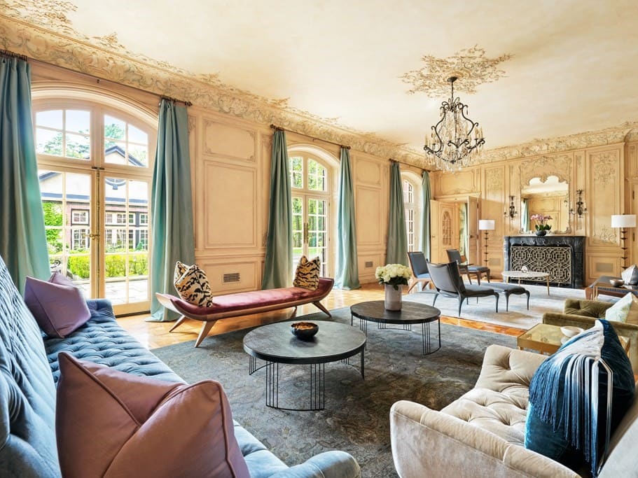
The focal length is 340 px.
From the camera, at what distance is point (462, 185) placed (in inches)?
337

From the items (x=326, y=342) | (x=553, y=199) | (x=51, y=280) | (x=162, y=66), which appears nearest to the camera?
(x=326, y=342)

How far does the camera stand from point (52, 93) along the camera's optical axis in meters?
3.83

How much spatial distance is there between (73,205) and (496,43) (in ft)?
16.3

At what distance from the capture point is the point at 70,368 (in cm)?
65

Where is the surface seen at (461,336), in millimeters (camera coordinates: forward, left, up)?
(3413, -1432, -985)

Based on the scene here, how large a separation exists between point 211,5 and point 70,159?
2430 millimetres

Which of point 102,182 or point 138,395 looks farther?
point 102,182

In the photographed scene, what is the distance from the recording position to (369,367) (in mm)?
2650

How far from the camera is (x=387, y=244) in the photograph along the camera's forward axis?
7.55 meters

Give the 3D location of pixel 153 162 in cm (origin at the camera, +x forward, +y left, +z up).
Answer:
(462, 218, 101)

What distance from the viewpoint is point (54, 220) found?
12.9ft

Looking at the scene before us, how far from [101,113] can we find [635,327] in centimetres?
550

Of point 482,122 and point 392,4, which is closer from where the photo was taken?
point 392,4

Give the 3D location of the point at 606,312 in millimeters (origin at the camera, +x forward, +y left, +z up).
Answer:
(2677, -2299, -588)

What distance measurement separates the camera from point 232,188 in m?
5.17

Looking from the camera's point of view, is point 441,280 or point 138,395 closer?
point 138,395

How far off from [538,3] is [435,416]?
3.48 meters

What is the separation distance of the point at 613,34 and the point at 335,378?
4212mm

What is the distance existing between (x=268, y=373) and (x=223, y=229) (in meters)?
3.00

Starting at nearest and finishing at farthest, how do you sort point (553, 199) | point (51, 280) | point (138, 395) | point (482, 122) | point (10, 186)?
point (138, 395), point (51, 280), point (10, 186), point (482, 122), point (553, 199)

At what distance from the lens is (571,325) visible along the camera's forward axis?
253 centimetres

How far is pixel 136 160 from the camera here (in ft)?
14.9
